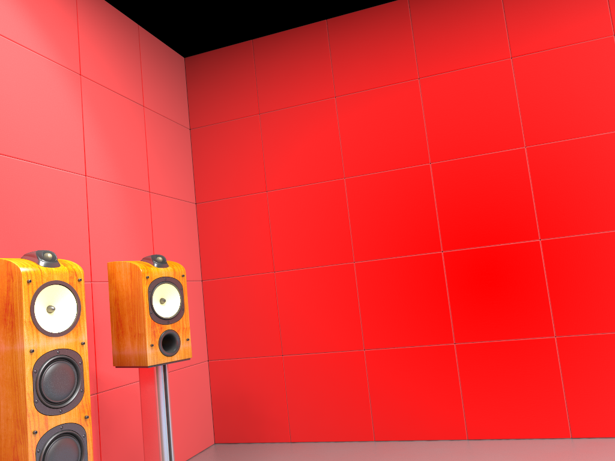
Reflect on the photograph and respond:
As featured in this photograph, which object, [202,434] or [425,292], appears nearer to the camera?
[425,292]

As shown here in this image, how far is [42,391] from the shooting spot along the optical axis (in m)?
1.47

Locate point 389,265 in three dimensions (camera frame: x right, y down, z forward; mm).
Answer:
(464, 195, 3013)

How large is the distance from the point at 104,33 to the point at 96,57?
0.57ft

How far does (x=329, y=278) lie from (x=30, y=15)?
197cm

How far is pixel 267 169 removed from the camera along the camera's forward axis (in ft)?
10.8

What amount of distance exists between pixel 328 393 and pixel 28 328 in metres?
1.95

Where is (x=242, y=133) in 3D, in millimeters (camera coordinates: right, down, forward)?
(-414, -616, 3383)

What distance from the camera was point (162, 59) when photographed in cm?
330

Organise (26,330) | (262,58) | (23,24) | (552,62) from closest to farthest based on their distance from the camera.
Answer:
(26,330) → (23,24) → (552,62) → (262,58)

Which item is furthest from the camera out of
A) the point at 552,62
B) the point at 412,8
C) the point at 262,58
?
the point at 262,58

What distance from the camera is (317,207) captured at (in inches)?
125

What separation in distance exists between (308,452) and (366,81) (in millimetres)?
2128

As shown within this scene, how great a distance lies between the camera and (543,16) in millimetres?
2860

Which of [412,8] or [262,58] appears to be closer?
[412,8]

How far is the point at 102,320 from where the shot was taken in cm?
248

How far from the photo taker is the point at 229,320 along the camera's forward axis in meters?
3.30

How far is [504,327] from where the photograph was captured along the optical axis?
2793mm

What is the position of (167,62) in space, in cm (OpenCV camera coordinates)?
(-88, -106, 336)

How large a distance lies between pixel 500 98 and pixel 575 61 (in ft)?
1.33

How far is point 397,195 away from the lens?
9.94ft

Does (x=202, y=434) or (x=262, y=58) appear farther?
(x=262, y=58)

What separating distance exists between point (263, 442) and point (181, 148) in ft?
6.13
